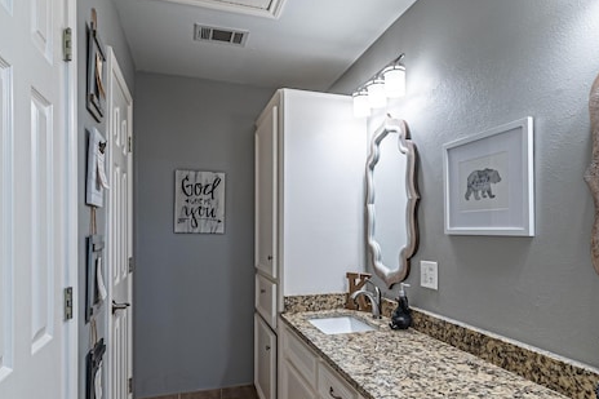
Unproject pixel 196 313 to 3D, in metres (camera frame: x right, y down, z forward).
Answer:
(-0.77, 0.86, 3.32)

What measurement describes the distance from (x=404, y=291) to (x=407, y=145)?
0.73 m

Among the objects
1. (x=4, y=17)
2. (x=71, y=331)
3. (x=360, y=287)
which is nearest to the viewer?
(x=4, y=17)

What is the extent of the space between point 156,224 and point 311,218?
51.4 inches

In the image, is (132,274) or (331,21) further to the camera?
(132,274)

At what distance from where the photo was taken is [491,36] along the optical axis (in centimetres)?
164

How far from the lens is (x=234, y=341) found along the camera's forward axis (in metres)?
3.37

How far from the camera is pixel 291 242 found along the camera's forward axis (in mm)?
2556

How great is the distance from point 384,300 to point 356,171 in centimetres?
81

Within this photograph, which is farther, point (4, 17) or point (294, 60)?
point (294, 60)

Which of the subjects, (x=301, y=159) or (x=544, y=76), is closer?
(x=544, y=76)

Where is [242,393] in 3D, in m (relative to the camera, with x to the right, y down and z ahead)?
(-0.43, 1.48, 3.31)

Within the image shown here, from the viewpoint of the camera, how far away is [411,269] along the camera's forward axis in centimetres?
214

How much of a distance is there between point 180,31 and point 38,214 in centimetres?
182

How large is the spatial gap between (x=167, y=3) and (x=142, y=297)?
2.00 metres

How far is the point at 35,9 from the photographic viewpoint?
1097 millimetres

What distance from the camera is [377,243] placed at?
2.50 metres

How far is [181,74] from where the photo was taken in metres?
3.32

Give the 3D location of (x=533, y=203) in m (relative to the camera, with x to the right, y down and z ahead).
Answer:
(0.79, 0.01, 1.42)

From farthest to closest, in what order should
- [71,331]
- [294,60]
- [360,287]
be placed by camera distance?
[294,60], [360,287], [71,331]

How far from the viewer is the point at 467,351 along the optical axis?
5.39 ft

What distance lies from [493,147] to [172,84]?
2.51 m

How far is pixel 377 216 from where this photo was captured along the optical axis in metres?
2.50
